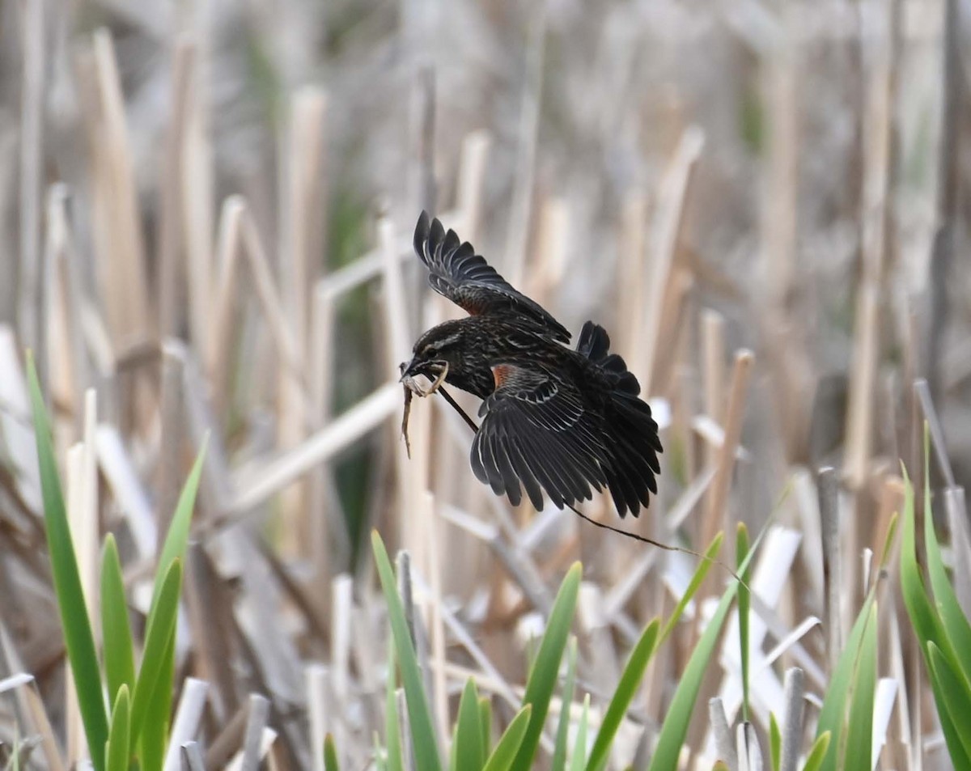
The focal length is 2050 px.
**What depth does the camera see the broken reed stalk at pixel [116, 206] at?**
177.1 cm.

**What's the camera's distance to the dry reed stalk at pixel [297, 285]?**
174.2 cm.

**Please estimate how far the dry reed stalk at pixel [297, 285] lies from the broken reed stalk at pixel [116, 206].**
17.5 cm.

